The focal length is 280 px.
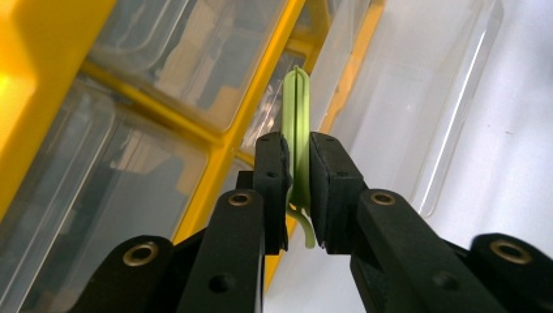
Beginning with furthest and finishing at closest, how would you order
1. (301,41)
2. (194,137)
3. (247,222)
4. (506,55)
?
(506,55), (301,41), (194,137), (247,222)

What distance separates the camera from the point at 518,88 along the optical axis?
306 millimetres

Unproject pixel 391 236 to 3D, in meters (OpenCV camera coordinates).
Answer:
(0.025, 0.017, 0.061)

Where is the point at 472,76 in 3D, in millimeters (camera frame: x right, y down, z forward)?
(95, -39, 135)

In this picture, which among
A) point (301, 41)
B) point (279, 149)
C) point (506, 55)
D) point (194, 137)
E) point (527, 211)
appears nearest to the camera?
point (279, 149)

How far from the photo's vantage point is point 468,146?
306 millimetres

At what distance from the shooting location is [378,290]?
6.6 cm

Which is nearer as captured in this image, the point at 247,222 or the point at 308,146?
the point at 247,222

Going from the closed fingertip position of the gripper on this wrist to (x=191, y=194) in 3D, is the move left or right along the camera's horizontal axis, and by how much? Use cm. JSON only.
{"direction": "left", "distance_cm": 5.3}

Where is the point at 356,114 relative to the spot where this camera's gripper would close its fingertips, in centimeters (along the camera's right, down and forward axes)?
(8.8, -5.4, 23.4)

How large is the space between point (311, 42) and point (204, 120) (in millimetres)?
151

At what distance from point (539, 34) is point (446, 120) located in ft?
0.99

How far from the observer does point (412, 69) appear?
1.115 feet

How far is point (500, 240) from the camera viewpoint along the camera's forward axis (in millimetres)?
62

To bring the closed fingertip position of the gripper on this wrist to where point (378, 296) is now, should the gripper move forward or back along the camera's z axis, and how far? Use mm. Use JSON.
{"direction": "back", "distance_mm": 46}

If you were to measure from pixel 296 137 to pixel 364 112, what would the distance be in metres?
0.27

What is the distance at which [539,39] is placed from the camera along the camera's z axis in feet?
1.02

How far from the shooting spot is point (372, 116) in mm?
340

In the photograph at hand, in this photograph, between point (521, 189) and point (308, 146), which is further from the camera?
point (521, 189)

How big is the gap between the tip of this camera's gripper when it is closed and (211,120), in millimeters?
50

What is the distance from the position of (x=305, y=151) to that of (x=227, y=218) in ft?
0.13

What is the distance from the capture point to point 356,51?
0.34 meters

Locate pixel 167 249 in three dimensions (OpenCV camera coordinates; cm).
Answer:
(-2.4, 2.0, 6.1)

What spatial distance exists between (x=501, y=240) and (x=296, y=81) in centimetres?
6.9

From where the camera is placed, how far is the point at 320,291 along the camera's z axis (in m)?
0.31

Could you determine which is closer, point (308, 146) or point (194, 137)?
point (308, 146)

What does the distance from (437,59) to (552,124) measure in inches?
5.20
